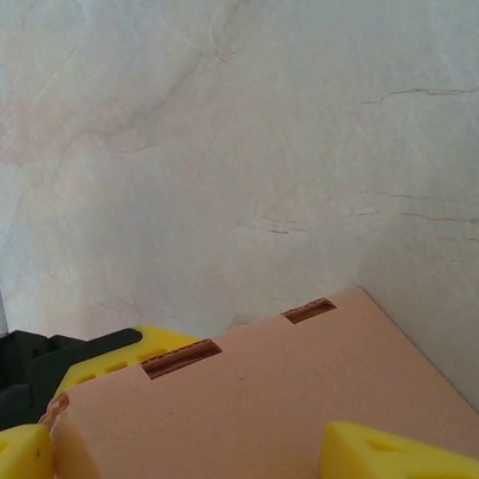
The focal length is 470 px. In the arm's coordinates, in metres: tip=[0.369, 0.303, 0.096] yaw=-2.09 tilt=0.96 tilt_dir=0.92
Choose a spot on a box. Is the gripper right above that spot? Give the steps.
Box: pixel (187, 451)
Going straight down, the gripper lands at: (289, 394)
Gap right in the picture ≈ 0.000 m
Gap up in the picture ≈ -0.001 m
Picture right, in the arm's axes = (cos(yaw), sin(yaw)) = (cos(-2.09), sin(-2.09)) = (-0.496, -0.868)
Picture up, in the arm's axes = (-sin(yaw), cos(yaw)) = (0.868, -0.496)
Move = gap right · picture right + gap up · picture up = 0.000 · (-0.496, -0.868) + (-0.001) · (0.868, -0.496) = (-0.001, 0.000) m
Goal = tip + move = (0.369, 0.303) + (-0.001, 0.000) = (0.368, 0.303) m
Distance to move = √((-0.001)² + 0.000²) = 0.001 m
Lined up (within 0.02 m)? 0.001 < 0.02, so yes
